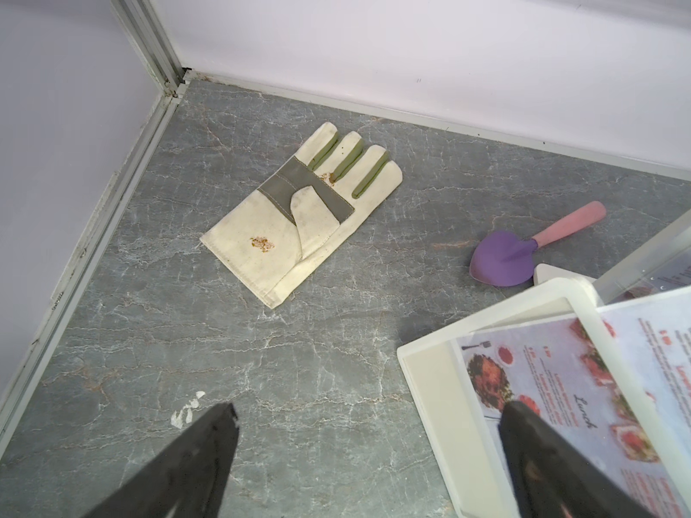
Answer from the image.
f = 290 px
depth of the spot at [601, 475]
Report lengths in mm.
around 62 mm

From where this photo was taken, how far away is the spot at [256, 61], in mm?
around 466 mm

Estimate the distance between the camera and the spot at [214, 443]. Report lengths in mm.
around 86 mm

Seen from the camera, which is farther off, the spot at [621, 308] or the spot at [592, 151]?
the spot at [592, 151]

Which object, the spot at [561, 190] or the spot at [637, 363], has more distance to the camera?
the spot at [561, 190]

